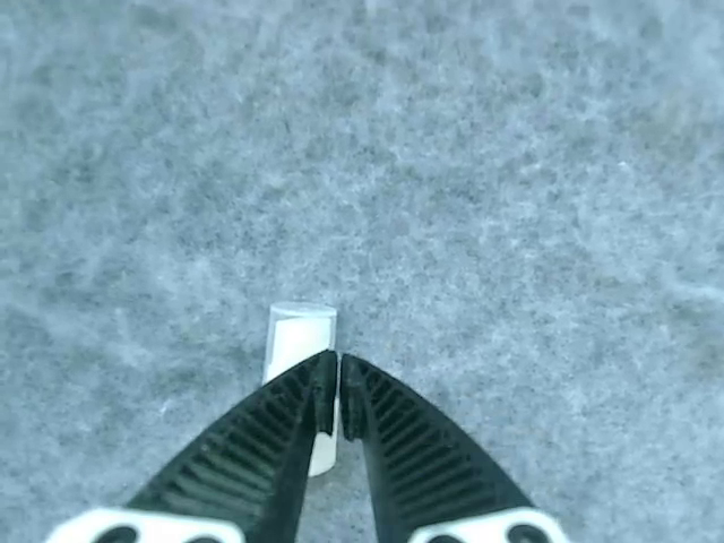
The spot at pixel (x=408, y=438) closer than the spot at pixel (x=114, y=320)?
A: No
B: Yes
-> B
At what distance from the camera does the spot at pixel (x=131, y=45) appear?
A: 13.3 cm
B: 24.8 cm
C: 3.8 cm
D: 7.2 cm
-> A
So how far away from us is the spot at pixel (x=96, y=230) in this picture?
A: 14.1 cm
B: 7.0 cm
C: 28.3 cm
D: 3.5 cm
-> A
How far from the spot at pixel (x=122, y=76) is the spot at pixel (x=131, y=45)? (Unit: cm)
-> 0.8 cm
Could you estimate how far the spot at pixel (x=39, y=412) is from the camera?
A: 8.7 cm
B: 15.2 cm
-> B
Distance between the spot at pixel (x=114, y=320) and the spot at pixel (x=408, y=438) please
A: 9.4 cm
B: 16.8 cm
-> A
